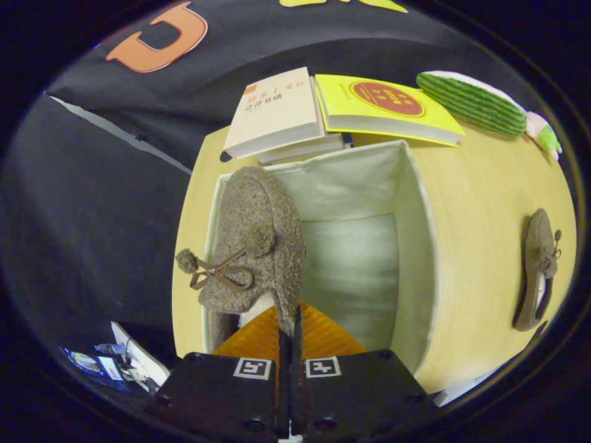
Can you estimate how far point (225, 280) is from the brown woolly shoe at pixel (258, 240)?
A: 1.7 centimetres
B: 2.6 centimetres
C: 6.4 centimetres
D: 4.1 centimetres
D: 4.1 centimetres
I'd like to know the distance between point (346, 189) and the yellow book at pixel (380, 107).
A: 4.7 centimetres
B: 19.4 centimetres
C: 9.6 centimetres
B: 19.4 centimetres
Compute the norm of the vector from point (368, 127) to point (256, 326).
A: 119.0 centimetres
B: 31.0 centimetres
C: 15.8 centimetres
D: 60.8 centimetres
B: 31.0 centimetres
